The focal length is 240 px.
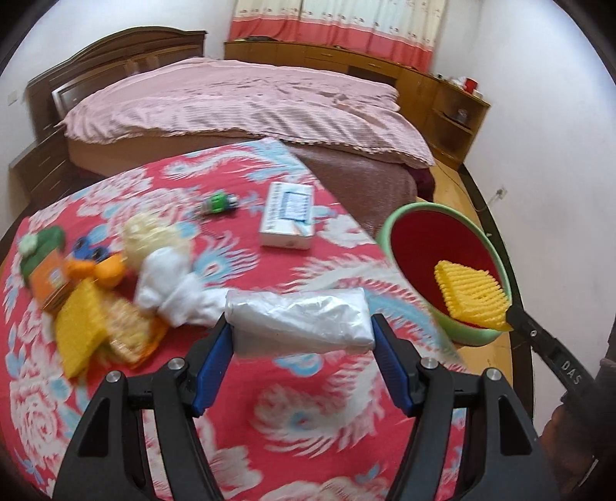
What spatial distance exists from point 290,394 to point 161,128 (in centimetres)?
89.7

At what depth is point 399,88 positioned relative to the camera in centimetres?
205.7

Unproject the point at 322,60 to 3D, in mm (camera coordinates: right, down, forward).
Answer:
(199, -2285, 2089)

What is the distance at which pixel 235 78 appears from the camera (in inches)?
44.27

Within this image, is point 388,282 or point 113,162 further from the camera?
point 113,162

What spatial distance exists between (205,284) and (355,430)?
0.17 m

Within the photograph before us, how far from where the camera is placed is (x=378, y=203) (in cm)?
65.5

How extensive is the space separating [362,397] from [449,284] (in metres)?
0.12

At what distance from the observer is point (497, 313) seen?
15.0cm

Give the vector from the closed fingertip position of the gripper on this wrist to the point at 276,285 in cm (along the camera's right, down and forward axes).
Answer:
(-2.5, -0.8, 7.5)

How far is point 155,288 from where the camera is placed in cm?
14.2

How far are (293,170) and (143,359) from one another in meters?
0.30

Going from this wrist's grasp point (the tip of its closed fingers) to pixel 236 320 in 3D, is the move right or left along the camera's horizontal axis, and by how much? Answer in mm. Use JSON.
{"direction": "left", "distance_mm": 28}

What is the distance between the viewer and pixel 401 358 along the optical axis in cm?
7.8

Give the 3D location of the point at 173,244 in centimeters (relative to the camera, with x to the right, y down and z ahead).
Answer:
(-10.5, -0.9, 16.8)

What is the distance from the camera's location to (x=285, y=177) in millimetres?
318

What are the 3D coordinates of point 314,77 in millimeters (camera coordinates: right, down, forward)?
(62, -1197, 1267)

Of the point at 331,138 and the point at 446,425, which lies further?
the point at 331,138

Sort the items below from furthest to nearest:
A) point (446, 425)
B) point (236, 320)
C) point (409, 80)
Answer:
point (409, 80), point (236, 320), point (446, 425)

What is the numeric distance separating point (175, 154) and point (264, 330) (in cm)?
84.0

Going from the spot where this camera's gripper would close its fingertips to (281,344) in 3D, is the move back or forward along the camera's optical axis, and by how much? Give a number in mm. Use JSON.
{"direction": "back", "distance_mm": 29}

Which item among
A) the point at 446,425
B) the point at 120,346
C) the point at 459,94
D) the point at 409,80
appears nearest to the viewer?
the point at 446,425

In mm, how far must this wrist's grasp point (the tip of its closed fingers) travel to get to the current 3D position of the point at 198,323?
81

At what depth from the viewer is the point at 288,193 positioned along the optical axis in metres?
0.26

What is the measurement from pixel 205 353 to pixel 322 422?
110 mm

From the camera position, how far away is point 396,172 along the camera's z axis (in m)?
0.61

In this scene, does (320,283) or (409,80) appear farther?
(409,80)
